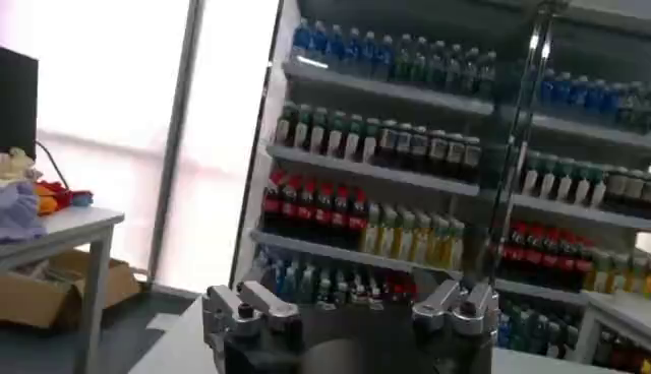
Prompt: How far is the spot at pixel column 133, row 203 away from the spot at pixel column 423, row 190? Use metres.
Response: 1.72

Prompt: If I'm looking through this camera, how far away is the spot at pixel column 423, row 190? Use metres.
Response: 1.70

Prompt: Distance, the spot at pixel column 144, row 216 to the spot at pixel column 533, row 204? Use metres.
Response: 2.10

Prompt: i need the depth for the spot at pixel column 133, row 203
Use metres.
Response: 2.06

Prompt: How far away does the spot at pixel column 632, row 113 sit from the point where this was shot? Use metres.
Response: 1.42

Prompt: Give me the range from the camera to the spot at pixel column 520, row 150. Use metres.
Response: 1.23

